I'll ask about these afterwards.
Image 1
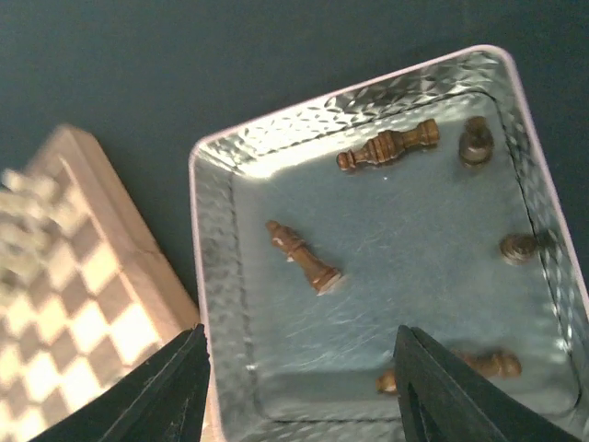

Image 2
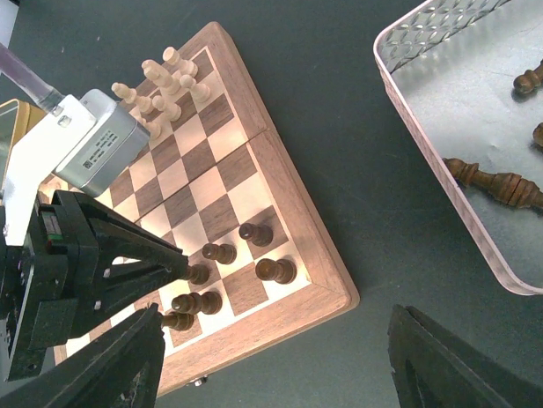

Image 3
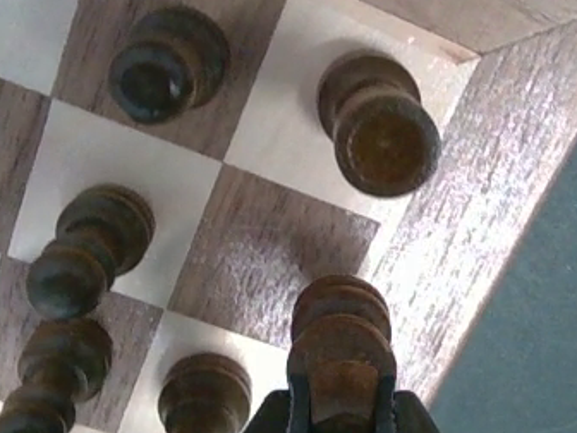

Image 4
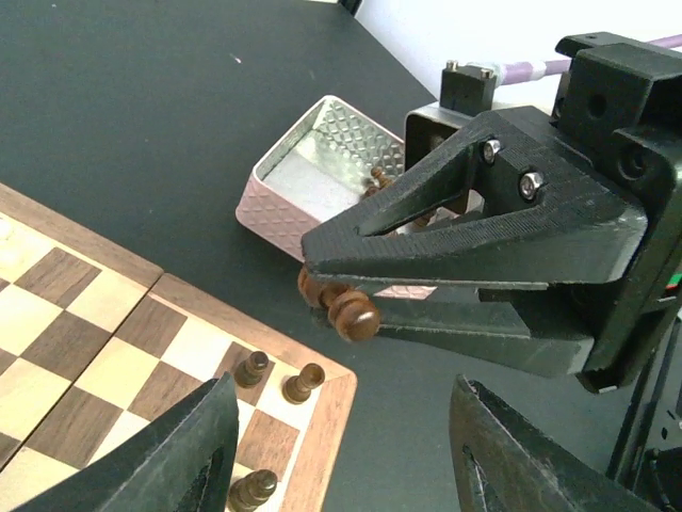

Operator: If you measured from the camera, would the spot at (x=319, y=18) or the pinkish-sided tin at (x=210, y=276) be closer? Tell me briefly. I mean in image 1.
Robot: The pinkish-sided tin at (x=210, y=276), I think.
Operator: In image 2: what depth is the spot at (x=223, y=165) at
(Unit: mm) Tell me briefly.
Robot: 279 mm.
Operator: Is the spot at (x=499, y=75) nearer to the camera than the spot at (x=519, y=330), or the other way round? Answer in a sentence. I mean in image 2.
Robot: Pretty sure it's the spot at (x=519, y=330).
